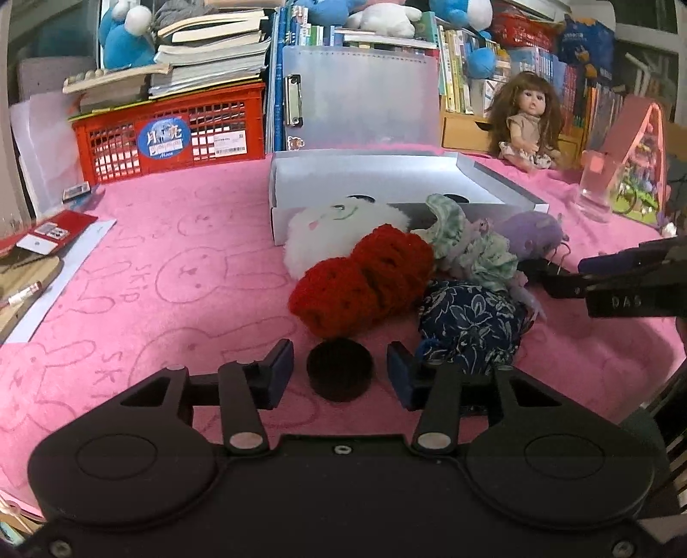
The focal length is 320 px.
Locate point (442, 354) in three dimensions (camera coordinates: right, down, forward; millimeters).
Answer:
(50, 42, 152)

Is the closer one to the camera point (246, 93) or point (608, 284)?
point (608, 284)

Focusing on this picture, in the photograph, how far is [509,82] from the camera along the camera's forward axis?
0.570 metres

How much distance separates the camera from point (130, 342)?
171 mm

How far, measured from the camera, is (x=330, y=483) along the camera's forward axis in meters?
0.048

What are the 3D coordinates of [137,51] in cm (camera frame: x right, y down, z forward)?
(-39.0, -41.7, 40.5)

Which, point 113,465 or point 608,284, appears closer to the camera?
point 113,465

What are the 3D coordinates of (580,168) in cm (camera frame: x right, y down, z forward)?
(70.0, -29.9, 71.4)

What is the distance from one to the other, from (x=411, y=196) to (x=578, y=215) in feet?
0.871

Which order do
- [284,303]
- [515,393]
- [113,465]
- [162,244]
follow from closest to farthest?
[113,465] < [515,393] < [284,303] < [162,244]

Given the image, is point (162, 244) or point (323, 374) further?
point (162, 244)

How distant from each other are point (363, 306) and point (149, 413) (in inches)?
4.74

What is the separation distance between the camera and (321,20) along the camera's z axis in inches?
19.76

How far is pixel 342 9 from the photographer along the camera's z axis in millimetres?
493

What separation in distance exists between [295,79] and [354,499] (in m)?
0.592

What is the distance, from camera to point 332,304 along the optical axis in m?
0.162

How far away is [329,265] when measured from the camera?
0.562 ft

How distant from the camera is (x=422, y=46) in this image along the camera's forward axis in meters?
0.537

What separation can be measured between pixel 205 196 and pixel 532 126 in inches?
26.46

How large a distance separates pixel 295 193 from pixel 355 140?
11.01 inches

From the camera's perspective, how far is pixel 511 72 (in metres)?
0.591

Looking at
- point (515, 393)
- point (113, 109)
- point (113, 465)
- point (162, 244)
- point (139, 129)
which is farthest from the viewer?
point (139, 129)

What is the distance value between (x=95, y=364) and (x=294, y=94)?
1.698ft
